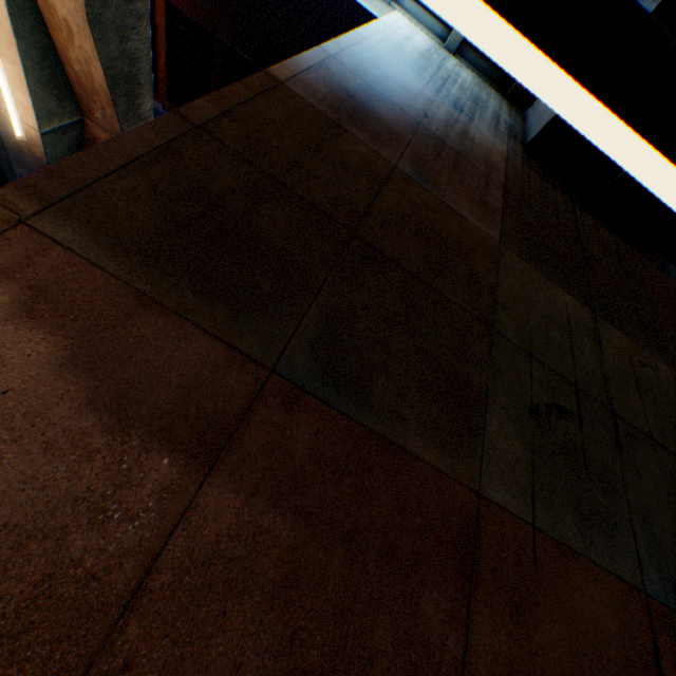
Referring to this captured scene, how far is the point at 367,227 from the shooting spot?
302cm

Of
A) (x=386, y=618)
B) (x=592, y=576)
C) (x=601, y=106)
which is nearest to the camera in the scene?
(x=601, y=106)

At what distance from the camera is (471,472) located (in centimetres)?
221

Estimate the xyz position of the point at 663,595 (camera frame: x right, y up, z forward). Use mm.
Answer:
(2344, -1850, 2432)

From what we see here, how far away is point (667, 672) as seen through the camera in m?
2.12

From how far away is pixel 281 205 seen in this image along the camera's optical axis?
8.75 feet

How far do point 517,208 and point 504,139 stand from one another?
229 cm

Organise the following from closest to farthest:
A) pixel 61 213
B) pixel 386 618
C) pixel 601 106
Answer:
pixel 601 106
pixel 386 618
pixel 61 213

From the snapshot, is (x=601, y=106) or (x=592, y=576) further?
(x=592, y=576)

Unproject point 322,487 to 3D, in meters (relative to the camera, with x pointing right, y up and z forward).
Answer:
(-0.08, -0.77, 1.75)

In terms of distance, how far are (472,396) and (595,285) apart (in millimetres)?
3526

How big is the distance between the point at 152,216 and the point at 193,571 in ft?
6.36

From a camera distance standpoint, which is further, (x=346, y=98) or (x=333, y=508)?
(x=346, y=98)

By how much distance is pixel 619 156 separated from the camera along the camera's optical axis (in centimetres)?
105

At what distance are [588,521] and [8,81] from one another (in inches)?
578

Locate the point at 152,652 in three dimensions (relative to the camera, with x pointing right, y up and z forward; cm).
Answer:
(-66, -113, 121)

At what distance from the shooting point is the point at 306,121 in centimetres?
345

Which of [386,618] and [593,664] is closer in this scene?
[386,618]

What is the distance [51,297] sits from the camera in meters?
1.63

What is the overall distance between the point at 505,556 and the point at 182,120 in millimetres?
3780

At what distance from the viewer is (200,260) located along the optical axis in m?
2.09

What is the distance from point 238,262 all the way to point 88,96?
12.1 m

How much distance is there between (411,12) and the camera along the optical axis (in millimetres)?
7574
